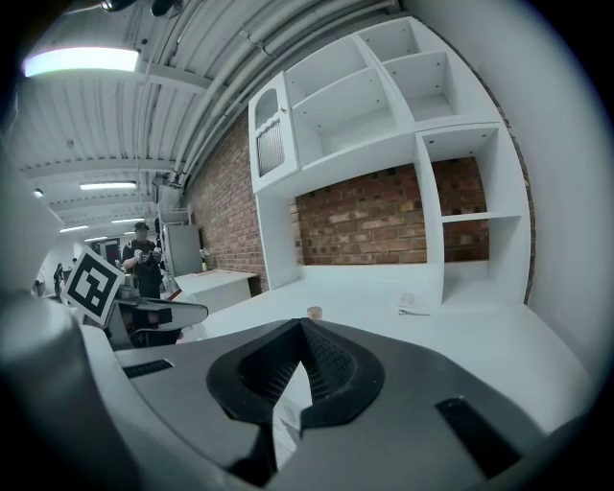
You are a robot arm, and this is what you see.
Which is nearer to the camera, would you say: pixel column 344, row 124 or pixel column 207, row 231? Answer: pixel column 344, row 124
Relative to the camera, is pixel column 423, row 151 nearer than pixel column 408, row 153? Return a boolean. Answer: True
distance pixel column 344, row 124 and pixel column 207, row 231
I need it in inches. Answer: 85.3
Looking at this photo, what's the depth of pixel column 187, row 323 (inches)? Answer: 5.9
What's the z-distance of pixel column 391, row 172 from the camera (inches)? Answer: 23.1
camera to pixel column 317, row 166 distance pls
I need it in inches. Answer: 19.5
